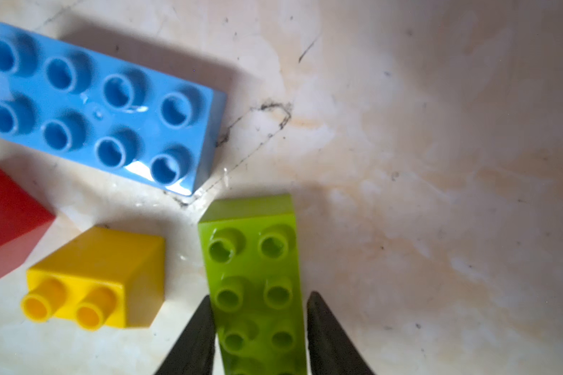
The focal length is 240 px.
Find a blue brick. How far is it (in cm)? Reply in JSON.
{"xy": [81, 105], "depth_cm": 7.1}
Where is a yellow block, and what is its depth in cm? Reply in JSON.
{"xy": [96, 284], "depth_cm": 7.3}
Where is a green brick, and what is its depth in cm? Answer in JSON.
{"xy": [246, 228], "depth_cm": 7.7}
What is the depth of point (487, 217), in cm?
9.0
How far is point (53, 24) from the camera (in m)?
0.08
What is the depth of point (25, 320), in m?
0.12
